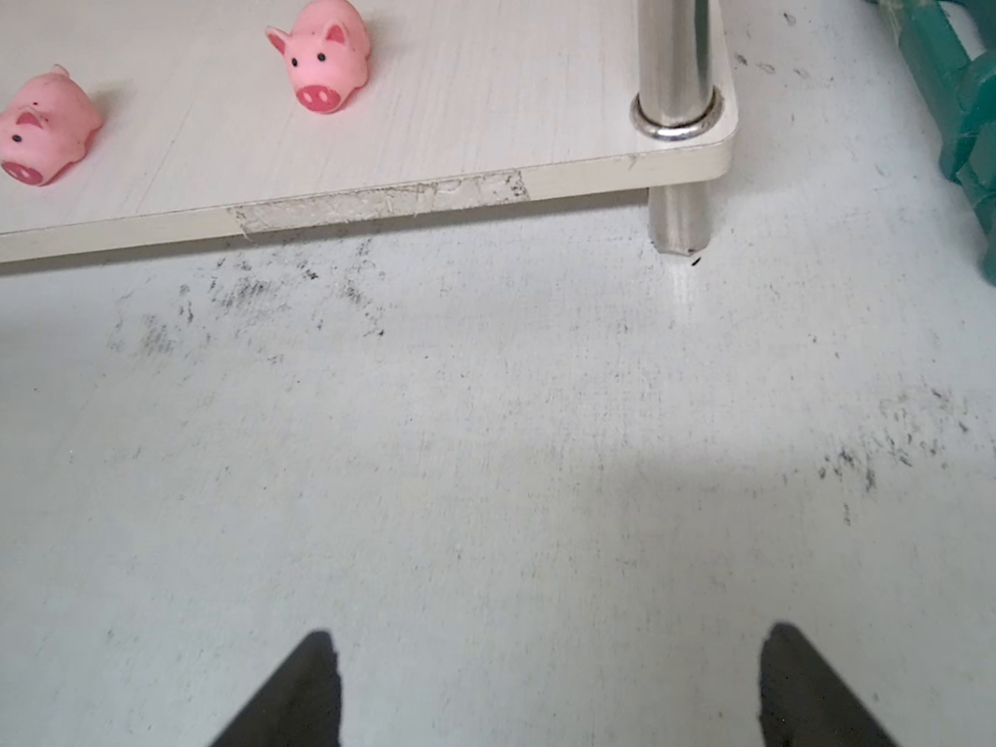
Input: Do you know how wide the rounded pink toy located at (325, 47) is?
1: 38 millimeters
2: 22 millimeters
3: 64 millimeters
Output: 1
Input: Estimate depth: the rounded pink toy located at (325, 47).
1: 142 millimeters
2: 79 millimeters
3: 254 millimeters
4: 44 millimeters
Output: 3
